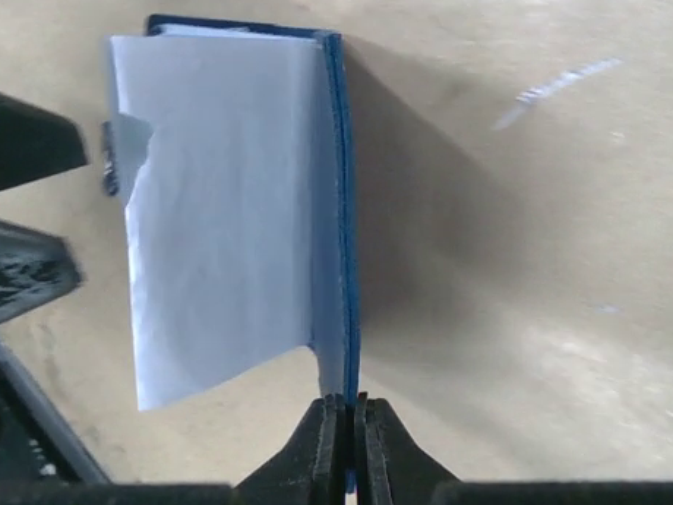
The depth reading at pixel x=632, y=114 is 15.2 cm.
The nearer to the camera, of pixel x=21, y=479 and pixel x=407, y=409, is pixel x=407, y=409.
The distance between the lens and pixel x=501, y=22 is 16.5 cm.
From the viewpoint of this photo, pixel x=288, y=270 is 18.3 cm away.
